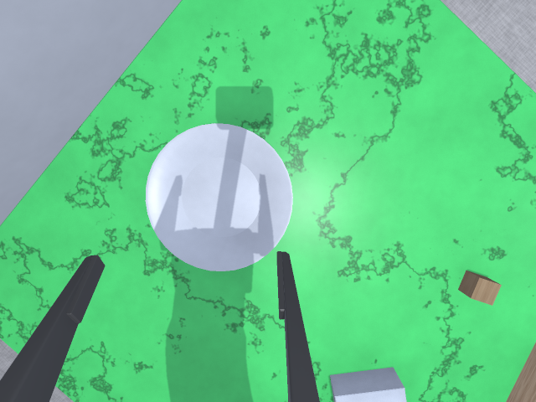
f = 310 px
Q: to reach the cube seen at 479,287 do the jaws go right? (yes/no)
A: Yes
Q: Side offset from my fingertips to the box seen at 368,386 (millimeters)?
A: Roughly 150 millimeters right.
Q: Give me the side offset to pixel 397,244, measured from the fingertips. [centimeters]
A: My estimate is 18.8 centimeters right.
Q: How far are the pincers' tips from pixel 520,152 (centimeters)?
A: 39.0 centimeters.
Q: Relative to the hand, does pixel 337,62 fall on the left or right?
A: It's right for pixel 337,62.
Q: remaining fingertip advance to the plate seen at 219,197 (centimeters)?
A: That'd be 18.4 centimeters.
